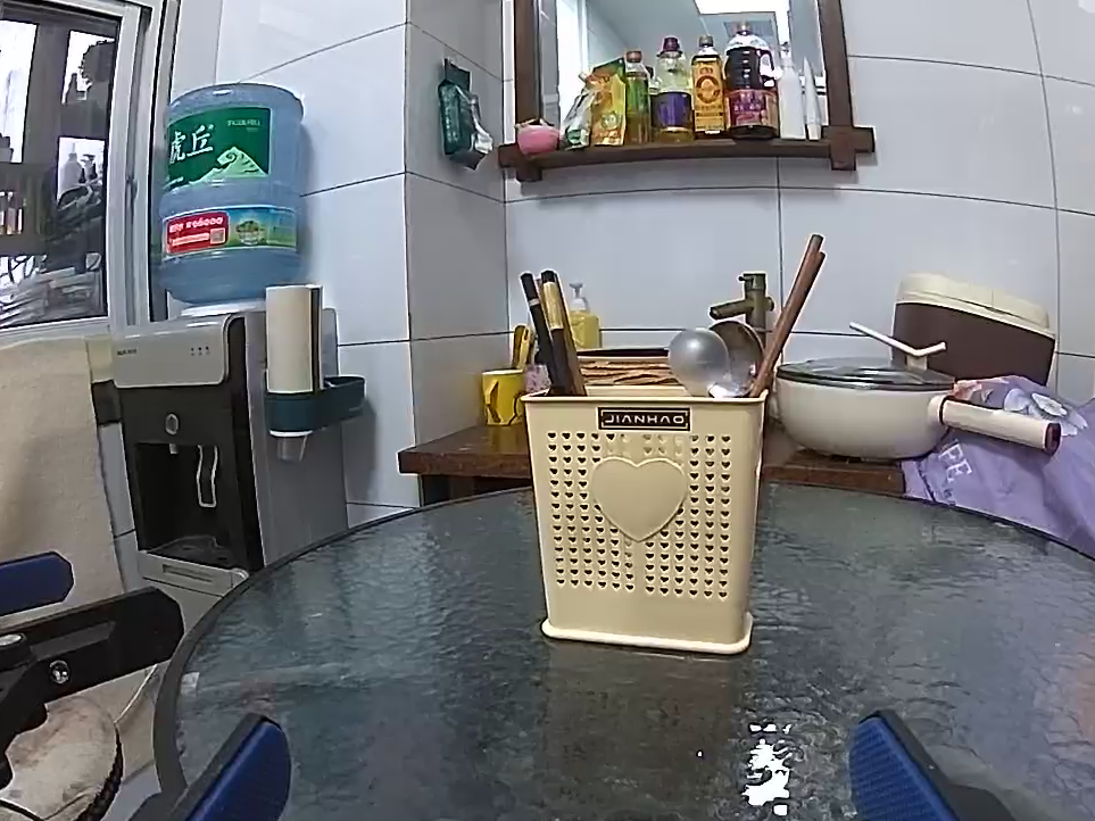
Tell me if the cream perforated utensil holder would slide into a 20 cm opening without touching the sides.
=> Yes.
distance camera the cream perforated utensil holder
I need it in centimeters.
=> 40.8 cm.
